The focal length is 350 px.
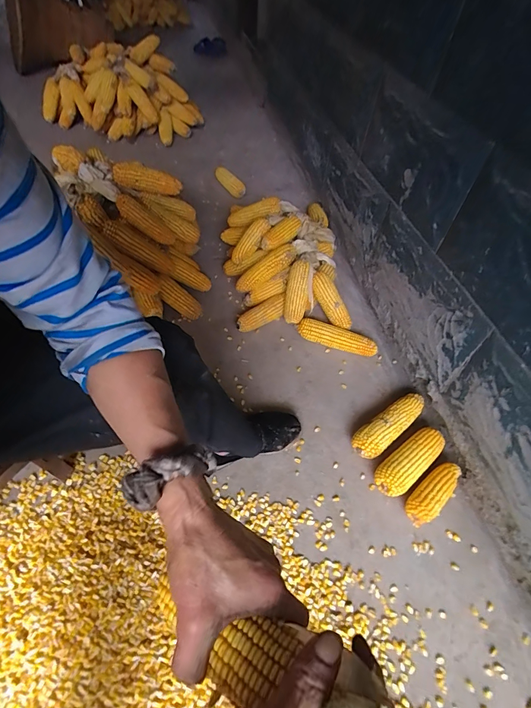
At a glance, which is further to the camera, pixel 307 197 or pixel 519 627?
pixel 307 197

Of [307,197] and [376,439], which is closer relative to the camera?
[376,439]

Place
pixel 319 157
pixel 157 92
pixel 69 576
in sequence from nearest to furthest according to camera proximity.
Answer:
pixel 69 576 < pixel 319 157 < pixel 157 92

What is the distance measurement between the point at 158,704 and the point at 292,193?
4.700 ft

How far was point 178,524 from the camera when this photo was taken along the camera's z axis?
0.816 ft

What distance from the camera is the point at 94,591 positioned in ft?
1.873

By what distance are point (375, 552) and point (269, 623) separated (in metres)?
0.497

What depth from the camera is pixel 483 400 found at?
2.009 feet

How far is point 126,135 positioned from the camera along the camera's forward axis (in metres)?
1.591

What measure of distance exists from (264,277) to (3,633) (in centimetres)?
87.1

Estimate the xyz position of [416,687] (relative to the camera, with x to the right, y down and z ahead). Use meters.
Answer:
(0.231, 0.512, 0.545)

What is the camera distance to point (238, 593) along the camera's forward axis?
237mm

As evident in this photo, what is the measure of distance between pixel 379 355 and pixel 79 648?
2.702 feet

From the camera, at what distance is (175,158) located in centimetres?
155.4

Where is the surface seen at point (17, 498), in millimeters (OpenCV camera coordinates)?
(-484, 281, 693)

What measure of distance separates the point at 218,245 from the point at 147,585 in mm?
967

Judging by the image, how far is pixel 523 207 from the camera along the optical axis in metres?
0.501

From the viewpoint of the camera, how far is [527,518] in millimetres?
555

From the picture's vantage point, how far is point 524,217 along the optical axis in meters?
0.499

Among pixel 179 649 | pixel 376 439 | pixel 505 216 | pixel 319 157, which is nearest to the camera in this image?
pixel 179 649

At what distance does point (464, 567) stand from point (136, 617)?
57.0 centimetres

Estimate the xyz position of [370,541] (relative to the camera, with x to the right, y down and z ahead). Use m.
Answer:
(0.199, 0.353, 0.669)

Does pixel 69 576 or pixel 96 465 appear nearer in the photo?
pixel 69 576
